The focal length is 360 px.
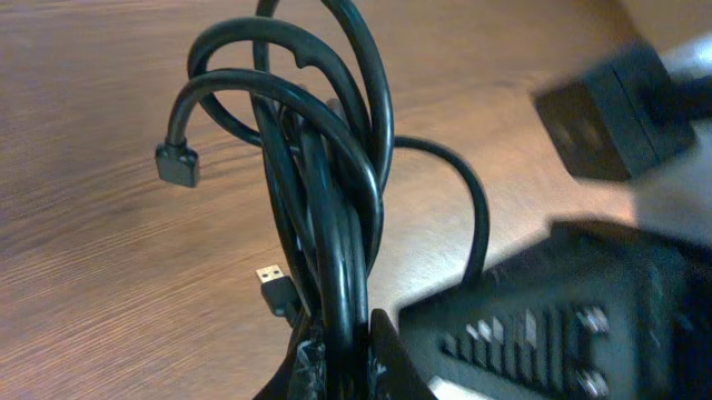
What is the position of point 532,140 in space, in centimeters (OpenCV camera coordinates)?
(22.7, -7.8, 46.5)

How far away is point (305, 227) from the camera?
9.2 centimetres

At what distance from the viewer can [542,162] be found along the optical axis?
461 mm

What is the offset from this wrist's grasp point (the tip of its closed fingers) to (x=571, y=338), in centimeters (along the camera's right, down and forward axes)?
(6.9, 1.0, 1.8)

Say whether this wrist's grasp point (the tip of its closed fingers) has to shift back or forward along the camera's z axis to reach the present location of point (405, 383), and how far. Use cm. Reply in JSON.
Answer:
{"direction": "back", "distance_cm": 3.5}

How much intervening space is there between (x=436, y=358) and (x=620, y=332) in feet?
0.184

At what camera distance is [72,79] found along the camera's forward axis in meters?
0.272

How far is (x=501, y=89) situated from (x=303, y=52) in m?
0.442

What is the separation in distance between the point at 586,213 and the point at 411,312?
43.7 cm

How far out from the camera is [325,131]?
0.274 feet

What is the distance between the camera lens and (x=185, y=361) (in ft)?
0.816

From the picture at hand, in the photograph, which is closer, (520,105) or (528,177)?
(528,177)

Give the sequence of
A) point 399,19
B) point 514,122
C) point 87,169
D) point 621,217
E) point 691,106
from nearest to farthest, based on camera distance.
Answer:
point 691,106, point 87,169, point 399,19, point 514,122, point 621,217

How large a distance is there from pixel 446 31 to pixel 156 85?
0.346m

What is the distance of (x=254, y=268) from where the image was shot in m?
0.285

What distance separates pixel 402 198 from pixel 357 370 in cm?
28.8

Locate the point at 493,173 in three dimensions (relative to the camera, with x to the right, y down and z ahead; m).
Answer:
(0.159, -0.031, 0.420)

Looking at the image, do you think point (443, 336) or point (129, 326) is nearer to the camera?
point (443, 336)

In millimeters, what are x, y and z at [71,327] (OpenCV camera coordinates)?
(-183, 81, 230)

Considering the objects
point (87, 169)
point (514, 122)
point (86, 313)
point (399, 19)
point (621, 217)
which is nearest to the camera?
point (86, 313)

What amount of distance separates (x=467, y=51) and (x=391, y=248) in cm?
29.2

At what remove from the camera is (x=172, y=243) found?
26.7 cm

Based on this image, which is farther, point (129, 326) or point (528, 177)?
point (528, 177)

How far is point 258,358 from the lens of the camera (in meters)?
0.268

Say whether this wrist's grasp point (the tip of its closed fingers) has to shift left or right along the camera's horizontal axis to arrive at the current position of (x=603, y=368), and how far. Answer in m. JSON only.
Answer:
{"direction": "right", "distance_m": 0.076}

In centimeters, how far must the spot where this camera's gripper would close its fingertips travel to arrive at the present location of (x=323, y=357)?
2.6

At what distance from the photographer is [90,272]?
0.242 m
